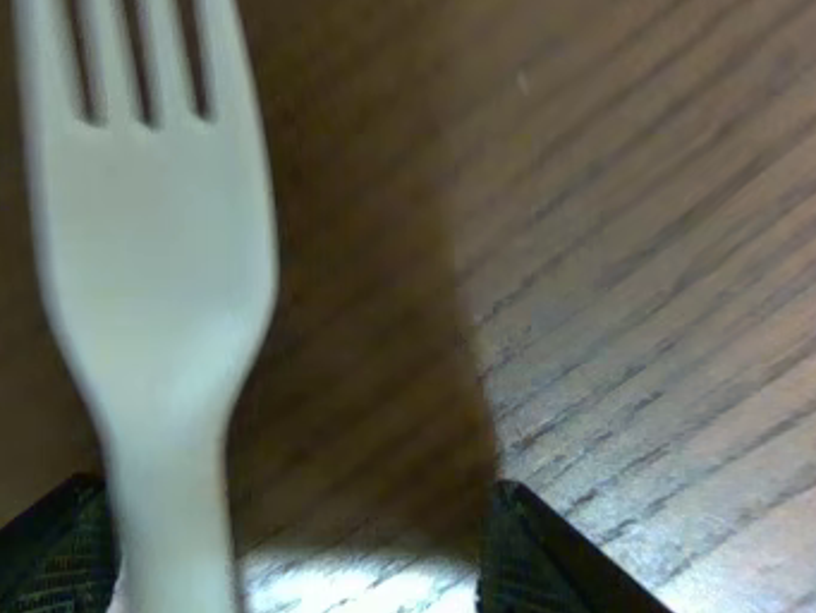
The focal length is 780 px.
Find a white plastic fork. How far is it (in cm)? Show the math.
Location: (149, 187)
Opposite edges: (41, 286), (277, 267)
Size in the image = √((277 - 41)² + (286 - 267)²) = 237 px
True size ≈ 2.6 cm
Distance = focal length · true size / size in the image = 780 · 2.6 / 237 = 8.6 cm
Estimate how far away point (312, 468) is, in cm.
9.8
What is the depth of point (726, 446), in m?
0.096
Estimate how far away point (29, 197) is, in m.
0.092
